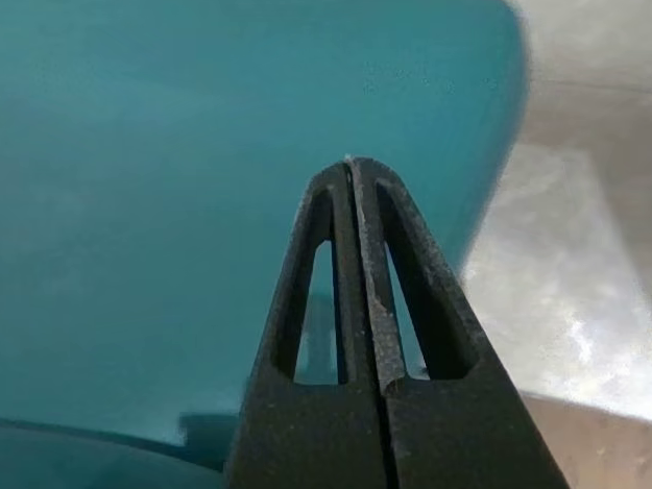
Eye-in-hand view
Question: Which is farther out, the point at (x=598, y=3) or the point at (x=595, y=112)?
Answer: the point at (x=598, y=3)

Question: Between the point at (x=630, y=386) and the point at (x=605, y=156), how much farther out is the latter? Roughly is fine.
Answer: roughly 226 millimeters

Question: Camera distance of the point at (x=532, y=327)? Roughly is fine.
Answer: roughly 892 millimeters

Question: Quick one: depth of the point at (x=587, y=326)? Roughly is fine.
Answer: roughly 882 millimeters

